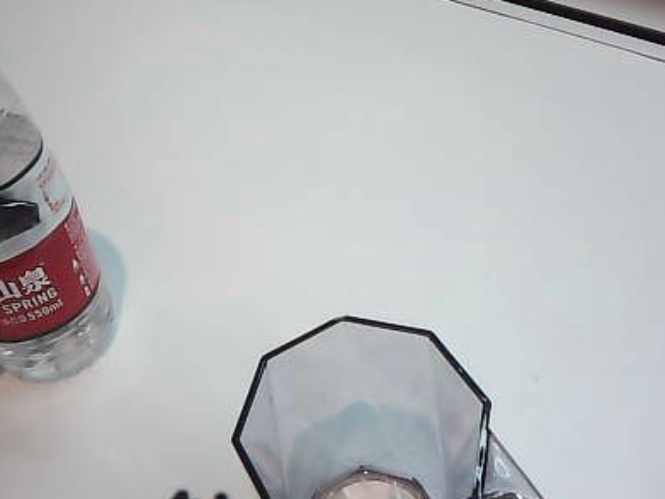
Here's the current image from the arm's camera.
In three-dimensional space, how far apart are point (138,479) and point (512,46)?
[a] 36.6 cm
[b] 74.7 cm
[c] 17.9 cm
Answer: [a]
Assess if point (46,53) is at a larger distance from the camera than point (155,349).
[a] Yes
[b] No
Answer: [a]
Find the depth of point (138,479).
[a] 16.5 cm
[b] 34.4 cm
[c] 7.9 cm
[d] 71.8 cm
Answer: [b]
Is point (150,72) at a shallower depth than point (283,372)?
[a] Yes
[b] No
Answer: [b]
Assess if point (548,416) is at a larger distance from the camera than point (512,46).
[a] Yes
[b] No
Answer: [b]
